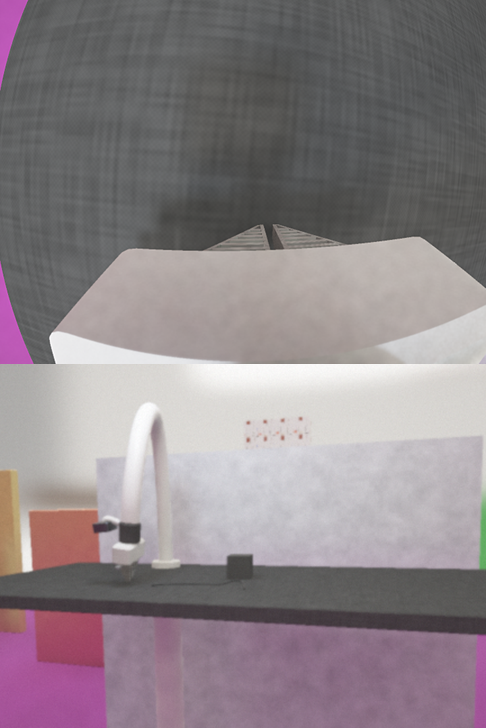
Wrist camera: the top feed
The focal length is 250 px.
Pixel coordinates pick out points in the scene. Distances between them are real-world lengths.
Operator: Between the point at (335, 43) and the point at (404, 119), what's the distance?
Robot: 2.7 inches.
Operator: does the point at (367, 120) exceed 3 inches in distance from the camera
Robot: Yes.
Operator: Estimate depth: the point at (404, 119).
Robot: 5.4 inches.
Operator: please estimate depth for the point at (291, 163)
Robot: 5.1 inches.
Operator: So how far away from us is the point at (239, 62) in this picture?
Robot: 4.8 inches.
